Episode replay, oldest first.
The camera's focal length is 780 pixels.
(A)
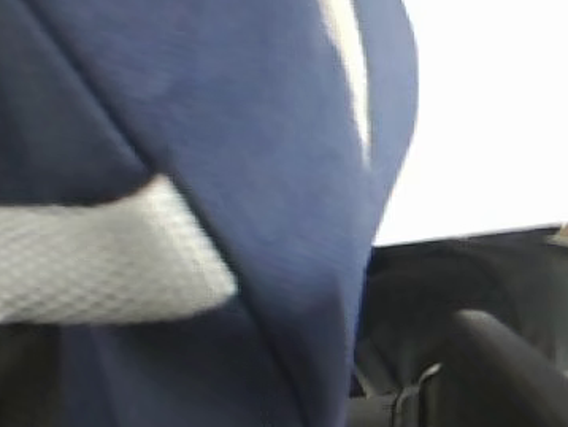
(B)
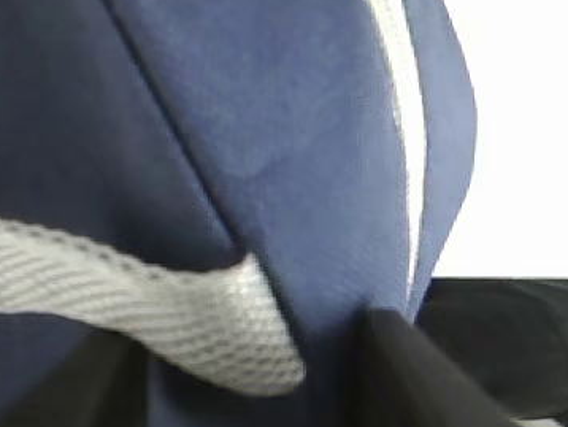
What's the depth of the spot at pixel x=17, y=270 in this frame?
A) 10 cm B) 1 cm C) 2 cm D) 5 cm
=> A
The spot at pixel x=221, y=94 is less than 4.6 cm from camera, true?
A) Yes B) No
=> B
